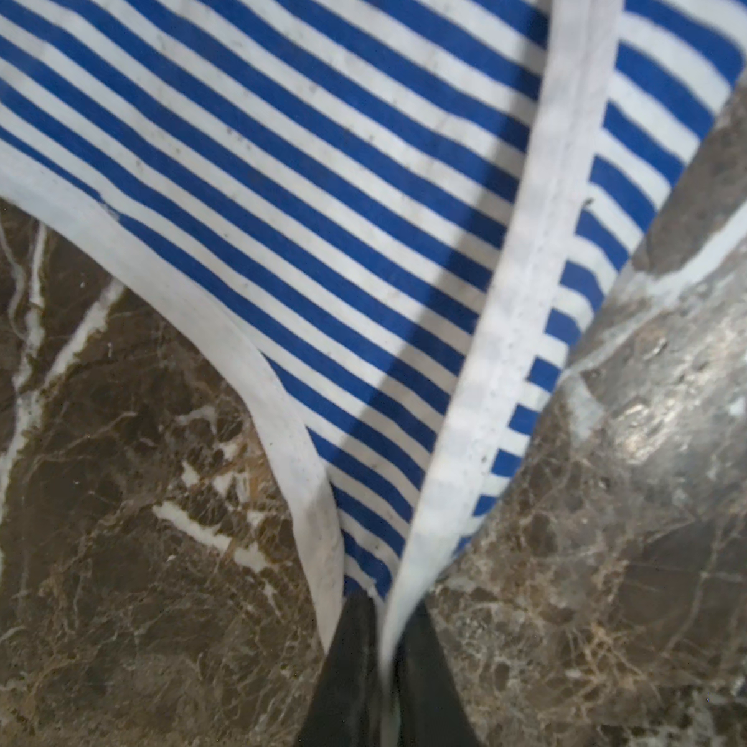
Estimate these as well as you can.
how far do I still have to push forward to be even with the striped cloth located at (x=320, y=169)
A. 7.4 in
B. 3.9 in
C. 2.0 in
C
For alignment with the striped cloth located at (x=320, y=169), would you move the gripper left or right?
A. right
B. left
B
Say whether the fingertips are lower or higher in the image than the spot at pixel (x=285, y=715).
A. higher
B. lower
A
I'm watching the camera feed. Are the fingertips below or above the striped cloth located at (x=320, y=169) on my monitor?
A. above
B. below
B
